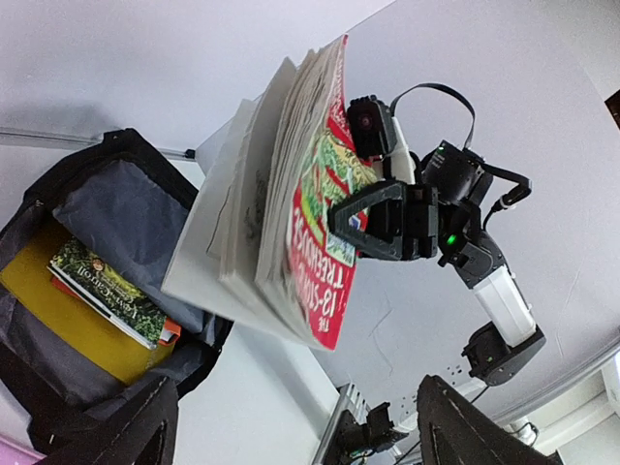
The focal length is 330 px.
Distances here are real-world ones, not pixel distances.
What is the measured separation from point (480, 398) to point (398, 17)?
98.4cm

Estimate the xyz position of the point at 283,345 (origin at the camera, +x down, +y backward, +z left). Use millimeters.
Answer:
(261, -694, 40)

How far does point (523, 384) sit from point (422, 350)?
0.30 m

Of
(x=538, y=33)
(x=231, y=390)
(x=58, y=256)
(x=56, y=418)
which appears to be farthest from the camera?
(x=538, y=33)

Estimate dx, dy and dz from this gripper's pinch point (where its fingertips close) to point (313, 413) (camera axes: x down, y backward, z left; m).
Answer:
(0.346, -0.534, -0.025)

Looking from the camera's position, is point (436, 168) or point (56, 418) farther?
point (436, 168)

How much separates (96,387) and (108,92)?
0.46 m

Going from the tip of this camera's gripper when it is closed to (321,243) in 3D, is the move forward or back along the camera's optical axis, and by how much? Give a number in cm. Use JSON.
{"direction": "forward", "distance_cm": 12.1}

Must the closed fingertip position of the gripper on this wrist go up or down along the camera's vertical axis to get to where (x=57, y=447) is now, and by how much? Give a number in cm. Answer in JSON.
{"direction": "down", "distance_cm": 16.9}

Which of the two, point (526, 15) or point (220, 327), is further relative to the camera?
point (526, 15)

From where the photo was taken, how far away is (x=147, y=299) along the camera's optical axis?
35.9 cm

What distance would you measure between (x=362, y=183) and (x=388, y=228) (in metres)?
0.04

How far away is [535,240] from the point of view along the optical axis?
628 mm

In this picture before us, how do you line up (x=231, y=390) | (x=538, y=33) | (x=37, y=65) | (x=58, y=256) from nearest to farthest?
(x=58, y=256) < (x=37, y=65) < (x=231, y=390) < (x=538, y=33)

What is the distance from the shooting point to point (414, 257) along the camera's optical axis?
265 millimetres

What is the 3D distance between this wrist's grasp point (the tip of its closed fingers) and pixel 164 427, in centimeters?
4.4

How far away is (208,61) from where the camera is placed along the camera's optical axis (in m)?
0.57

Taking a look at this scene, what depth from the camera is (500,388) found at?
66.9cm

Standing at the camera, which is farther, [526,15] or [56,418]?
[526,15]

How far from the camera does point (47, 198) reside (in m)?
0.28

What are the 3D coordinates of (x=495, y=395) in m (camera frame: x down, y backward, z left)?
(0.437, -0.674, -0.500)

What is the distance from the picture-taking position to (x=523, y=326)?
1.335ft

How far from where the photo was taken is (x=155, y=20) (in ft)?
1.32

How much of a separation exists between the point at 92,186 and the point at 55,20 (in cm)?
24.1

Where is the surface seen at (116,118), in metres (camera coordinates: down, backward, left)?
(-0.209, -0.548, 0.358)

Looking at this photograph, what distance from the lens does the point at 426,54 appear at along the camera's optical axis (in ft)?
2.20

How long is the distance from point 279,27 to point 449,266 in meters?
0.64
